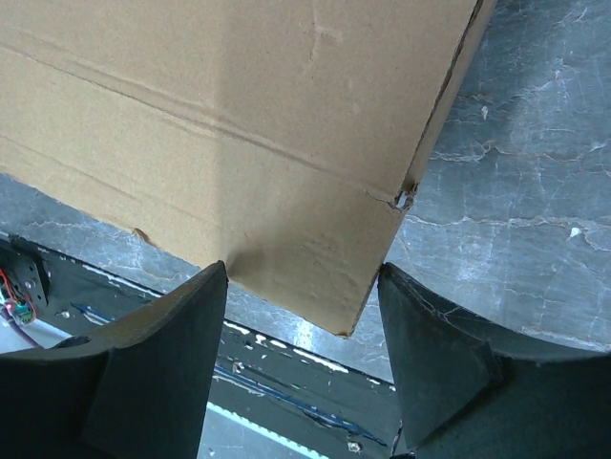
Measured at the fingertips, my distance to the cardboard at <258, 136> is 2.2 inches.
